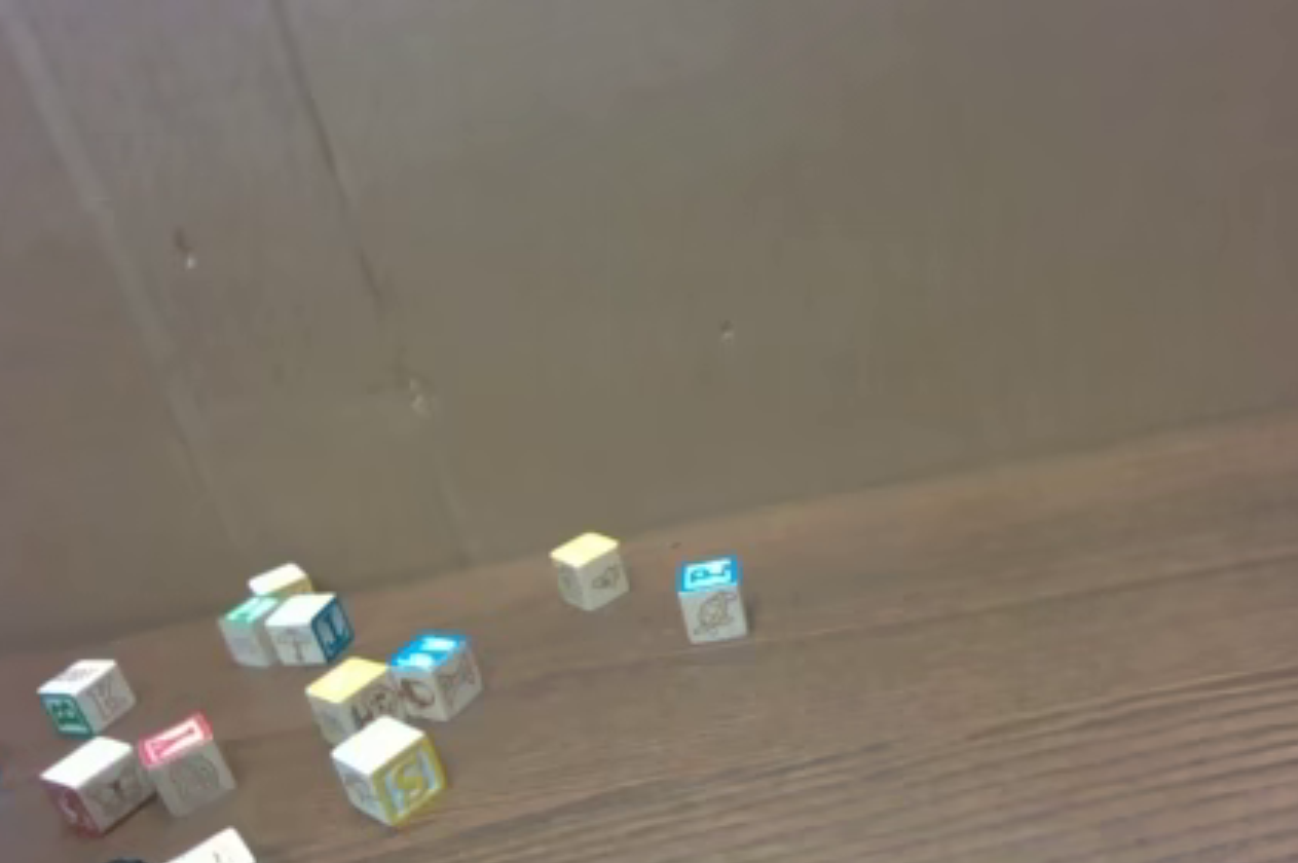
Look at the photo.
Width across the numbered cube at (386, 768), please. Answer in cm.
4.1 centimeters

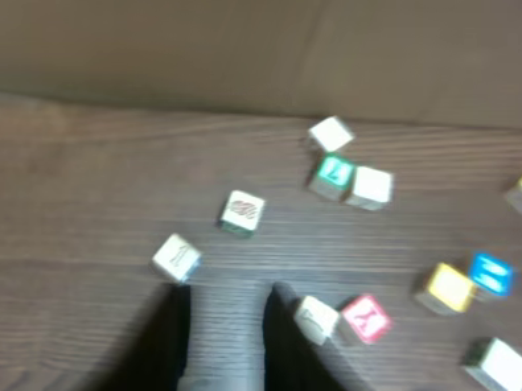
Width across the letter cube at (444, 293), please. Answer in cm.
3.8 centimeters

